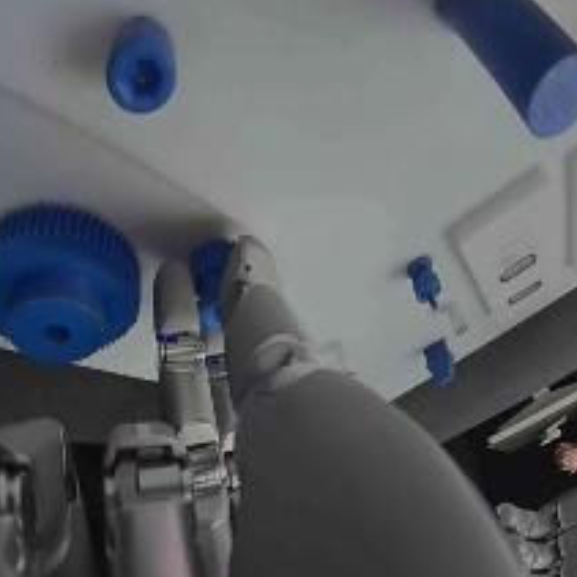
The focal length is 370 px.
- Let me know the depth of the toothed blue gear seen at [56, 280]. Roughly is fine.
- Approx. 4 inches.
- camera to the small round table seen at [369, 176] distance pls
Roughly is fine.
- Not in view.
